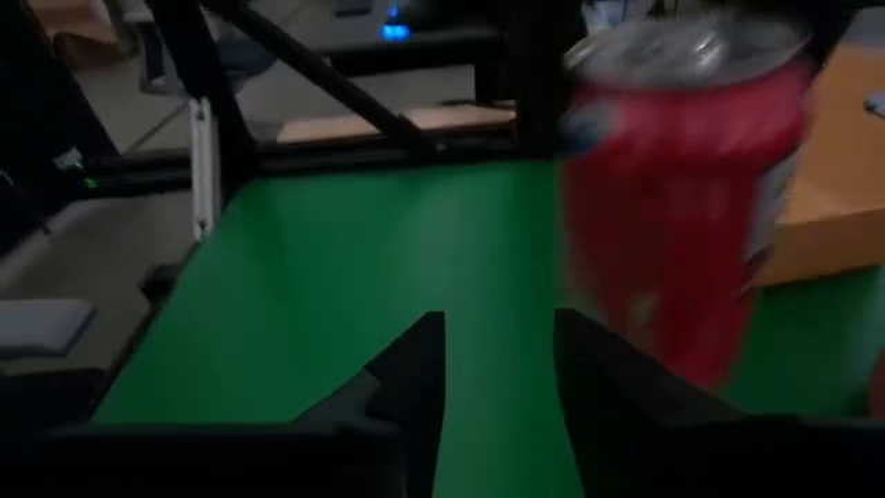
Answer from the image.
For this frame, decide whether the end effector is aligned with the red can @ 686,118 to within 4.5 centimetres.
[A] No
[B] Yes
[A] No

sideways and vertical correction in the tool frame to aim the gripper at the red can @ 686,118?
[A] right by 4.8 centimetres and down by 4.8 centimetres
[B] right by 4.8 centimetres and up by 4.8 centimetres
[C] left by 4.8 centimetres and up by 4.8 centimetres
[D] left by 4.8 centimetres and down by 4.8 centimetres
[B] right by 4.8 centimetres and up by 4.8 centimetres

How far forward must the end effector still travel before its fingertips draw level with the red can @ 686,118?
1.7 centimetres

